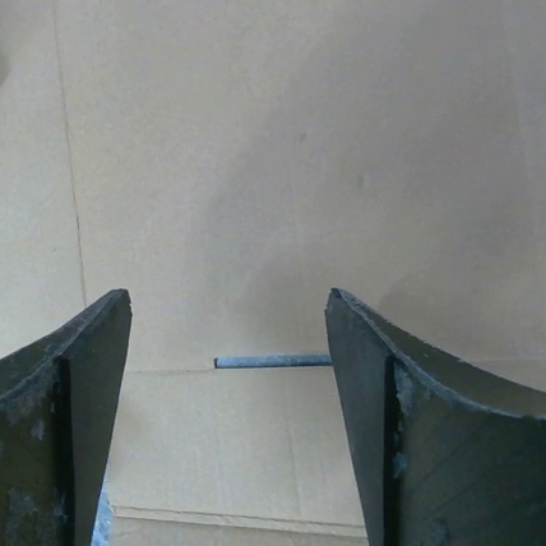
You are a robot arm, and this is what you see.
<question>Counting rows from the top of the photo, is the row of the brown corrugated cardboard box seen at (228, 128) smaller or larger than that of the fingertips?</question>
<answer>smaller</answer>
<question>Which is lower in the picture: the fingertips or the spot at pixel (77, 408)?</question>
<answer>the spot at pixel (77, 408)</answer>
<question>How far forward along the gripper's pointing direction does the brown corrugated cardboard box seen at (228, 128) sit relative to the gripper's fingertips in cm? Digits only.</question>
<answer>8.1</answer>
